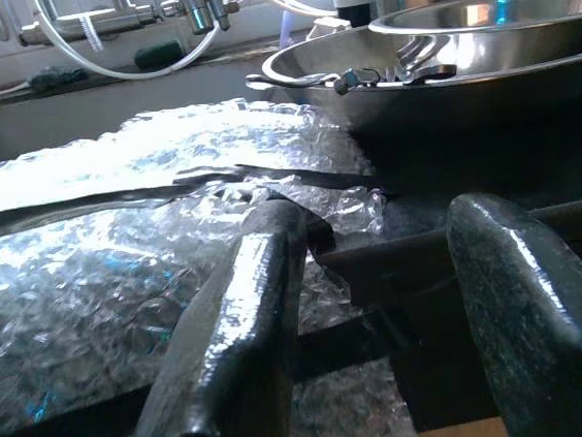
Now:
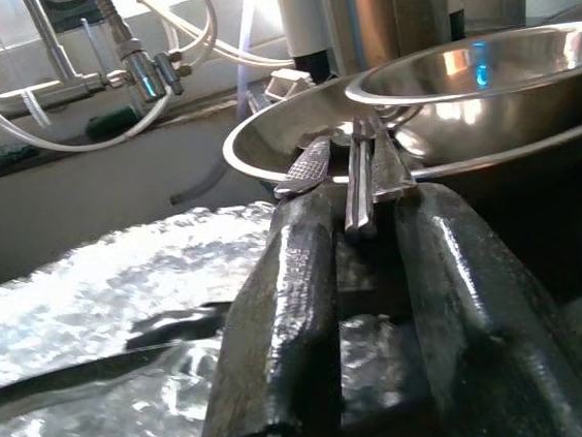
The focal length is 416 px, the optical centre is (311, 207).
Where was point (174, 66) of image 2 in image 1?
[224, 2]
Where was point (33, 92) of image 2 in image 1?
[90, 17]
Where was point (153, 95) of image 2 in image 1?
[201, 27]
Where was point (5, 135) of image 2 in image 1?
[62, 57]
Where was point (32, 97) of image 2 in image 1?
[89, 22]
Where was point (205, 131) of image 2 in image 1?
[246, 71]
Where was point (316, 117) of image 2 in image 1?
[349, 56]
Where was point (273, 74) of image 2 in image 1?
[316, 22]
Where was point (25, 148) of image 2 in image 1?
[77, 71]
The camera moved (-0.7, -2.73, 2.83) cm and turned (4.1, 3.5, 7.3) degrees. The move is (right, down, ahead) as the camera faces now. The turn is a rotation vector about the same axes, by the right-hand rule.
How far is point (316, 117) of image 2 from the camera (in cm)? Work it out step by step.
Match in image 1: (349, 56)
Lens distortion: small
Without the rotation = (349, 56) rotated by (-4.1, -3.5, -7.3) degrees = (306, 87)
Parallax in y = 87 - 117 = -30 px
Pixels from centre = 87 - 207 = -120 px
Depth = (focal length × move down - pixels from centre × move ahead) / parallax = (416 × (-2.73) - (-120) × 2.83) / (-30) = (-1135.68 - (-339.6)) / (-30) = -796.08 / (-30) = 26.5 cm
